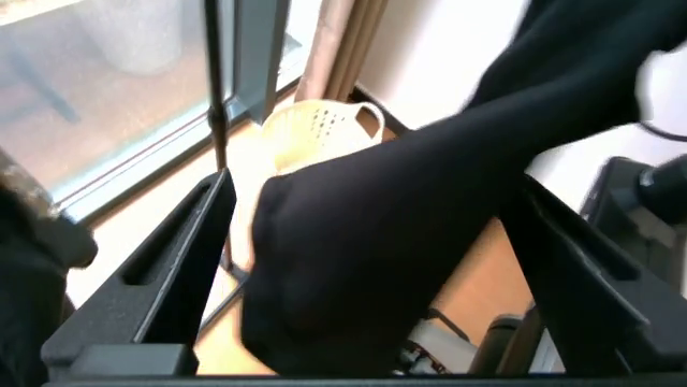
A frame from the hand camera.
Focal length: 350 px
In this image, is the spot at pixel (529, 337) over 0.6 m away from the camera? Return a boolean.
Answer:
false
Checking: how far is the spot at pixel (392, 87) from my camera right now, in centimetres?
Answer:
around 156.5 cm
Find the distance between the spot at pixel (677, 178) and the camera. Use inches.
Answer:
around 18.7 in
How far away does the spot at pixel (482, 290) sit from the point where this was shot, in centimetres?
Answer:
around 139.0 cm
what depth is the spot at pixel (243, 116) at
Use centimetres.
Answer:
around 152.4 cm
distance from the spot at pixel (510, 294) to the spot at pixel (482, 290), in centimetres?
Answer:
around 12.9 cm
